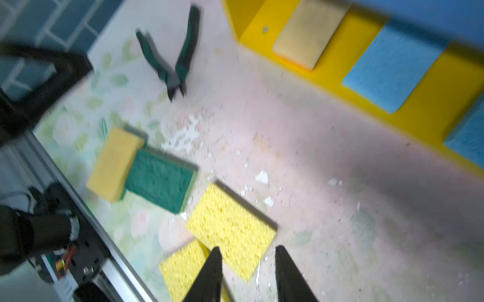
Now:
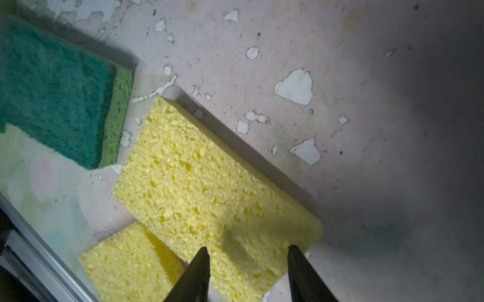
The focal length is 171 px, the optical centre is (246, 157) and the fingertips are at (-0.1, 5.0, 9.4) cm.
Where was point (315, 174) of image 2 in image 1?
[272, 210]
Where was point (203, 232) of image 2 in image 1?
[227, 240]
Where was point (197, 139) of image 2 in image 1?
[225, 199]
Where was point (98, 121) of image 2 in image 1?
[184, 192]
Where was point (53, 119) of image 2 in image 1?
[162, 192]
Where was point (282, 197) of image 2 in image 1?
[259, 220]
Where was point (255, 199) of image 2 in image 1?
[248, 222]
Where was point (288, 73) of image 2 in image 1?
[259, 172]
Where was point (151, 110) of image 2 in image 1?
[207, 188]
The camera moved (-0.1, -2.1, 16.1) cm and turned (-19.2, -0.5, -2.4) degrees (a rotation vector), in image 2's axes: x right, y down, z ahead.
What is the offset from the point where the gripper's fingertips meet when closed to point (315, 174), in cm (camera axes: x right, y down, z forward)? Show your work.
Match in image 1: (272, 210)
Lens distortion: small
Corrected for the turn = (272, 210) rotated by (19.2, 0.5, 2.4) degrees = (271, 152)
Shift in x = 271 - 315 = -44 px
Pixels from centre = 271 - 246 = 25 px
Depth = (focal length * move right - pixels from centre * move ahead) / shift = (171 * (-0.1) - 25 * 16.1) / (-44) = (-17.1 - 402.5) / (-44) = -419.6 / (-44) = 9.5 cm
Right of the camera = (x - centre x) * depth / focal length = (315 - 246) * 9.5 / 171 = 3.8 cm
Down from the camera = (y - centre y) * depth / focal length = (174 - 157) * 9.5 / 171 = 0.9 cm
Offset = (right, down, depth) - fingertips = (3.8, 0.9, 9.5) - (-0.1, 5.0, 9.4) = (3.9, -4.1, 0.1) cm
Between the fingers? no
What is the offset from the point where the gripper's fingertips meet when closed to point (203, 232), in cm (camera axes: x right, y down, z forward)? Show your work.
Match in image 1: (227, 240)
Lens distortion: small, but non-square pixels can throw off triangulation
Estimated depth: about 10.7 cm
Right of the camera: about -2.7 cm
Down from the camera: about 4.4 cm
Offset = (right, down, depth) - fingertips = (-2.7, 4.4, 10.7) - (-0.1, 5.0, 9.4) = (-2.6, -0.6, 1.3) cm
Between the fingers? maybe
